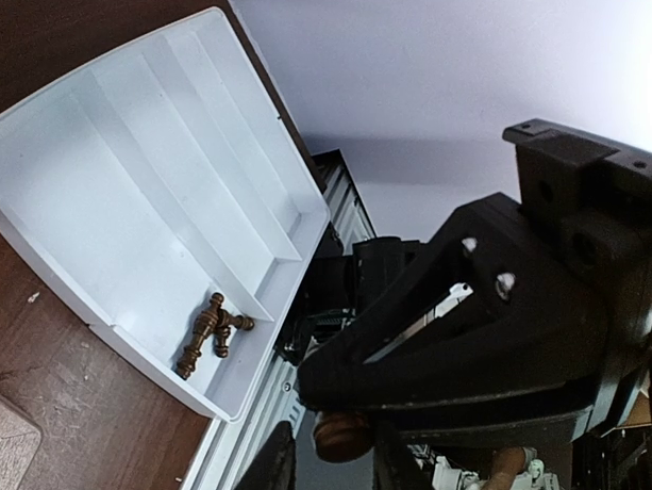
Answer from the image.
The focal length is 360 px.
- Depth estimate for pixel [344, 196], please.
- ~55.8 cm
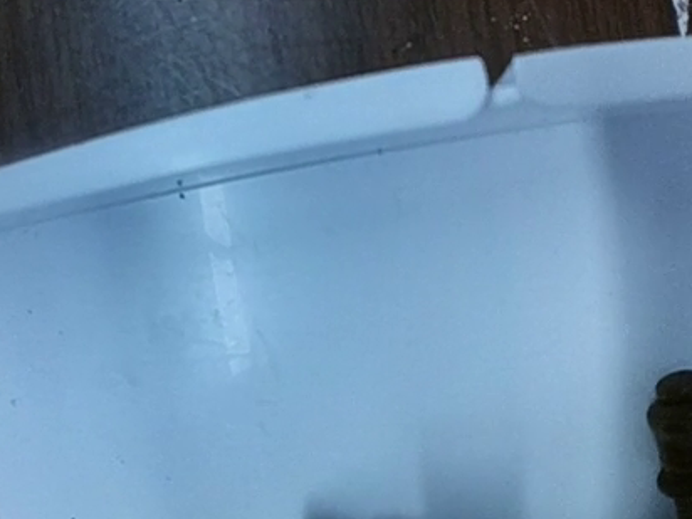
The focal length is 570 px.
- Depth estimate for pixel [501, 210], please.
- ~8.5 cm
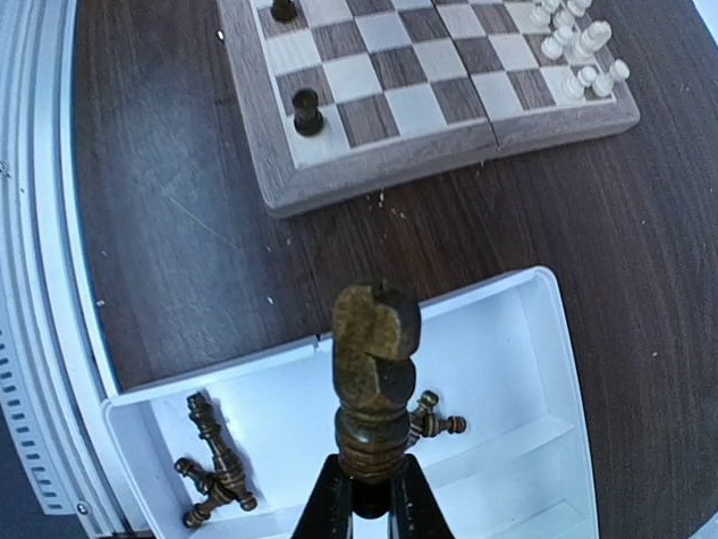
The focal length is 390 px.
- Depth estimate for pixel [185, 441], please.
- ~21.1 cm
